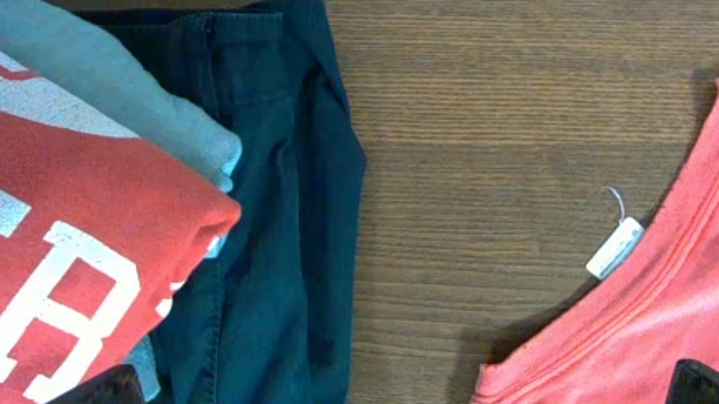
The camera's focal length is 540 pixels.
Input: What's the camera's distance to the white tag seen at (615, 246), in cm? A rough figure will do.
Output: about 24 cm
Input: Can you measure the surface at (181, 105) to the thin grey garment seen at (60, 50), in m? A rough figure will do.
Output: about 0.05 m
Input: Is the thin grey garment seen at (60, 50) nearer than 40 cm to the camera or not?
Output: yes
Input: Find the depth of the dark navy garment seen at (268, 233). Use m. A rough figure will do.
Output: about 0.24 m
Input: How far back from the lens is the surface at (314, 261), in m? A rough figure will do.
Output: about 0.25 m
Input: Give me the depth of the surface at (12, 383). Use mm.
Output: about 174 mm
